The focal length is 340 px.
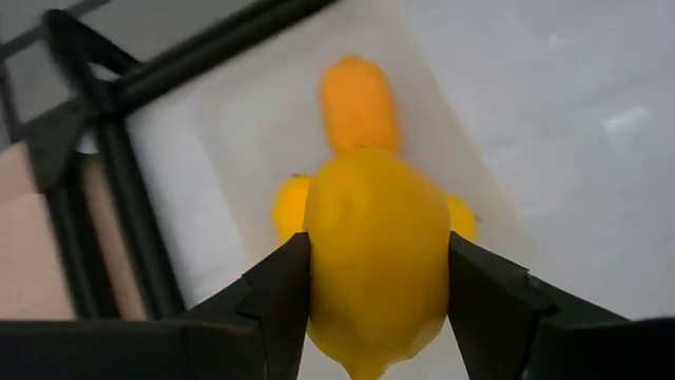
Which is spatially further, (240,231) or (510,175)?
(240,231)

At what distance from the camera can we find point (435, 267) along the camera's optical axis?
0.291 ft

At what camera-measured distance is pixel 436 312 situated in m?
0.089

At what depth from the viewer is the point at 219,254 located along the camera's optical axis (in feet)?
0.827

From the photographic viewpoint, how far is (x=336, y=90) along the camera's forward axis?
202mm

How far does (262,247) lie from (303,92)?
0.388ft

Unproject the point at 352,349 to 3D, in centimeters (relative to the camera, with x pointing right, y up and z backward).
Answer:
(0.3, -3.9, -8.6)

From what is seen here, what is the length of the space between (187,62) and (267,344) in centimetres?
26.0

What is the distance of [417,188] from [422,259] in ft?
0.068

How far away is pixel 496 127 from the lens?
227mm

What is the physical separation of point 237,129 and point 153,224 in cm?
9.6

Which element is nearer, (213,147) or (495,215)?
(495,215)

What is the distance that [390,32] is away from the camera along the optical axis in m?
0.248

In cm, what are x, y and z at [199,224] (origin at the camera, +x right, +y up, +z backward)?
(-10.6, -2.3, -25.8)

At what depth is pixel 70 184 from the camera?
268 mm

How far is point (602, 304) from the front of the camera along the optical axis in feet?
0.668

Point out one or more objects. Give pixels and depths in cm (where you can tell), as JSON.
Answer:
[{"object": "yellow fruit", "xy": [371, 263], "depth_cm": 8.3}, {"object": "small clear basket", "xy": [211, 211]}]

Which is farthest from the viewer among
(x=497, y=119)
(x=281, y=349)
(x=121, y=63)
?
(x=121, y=63)
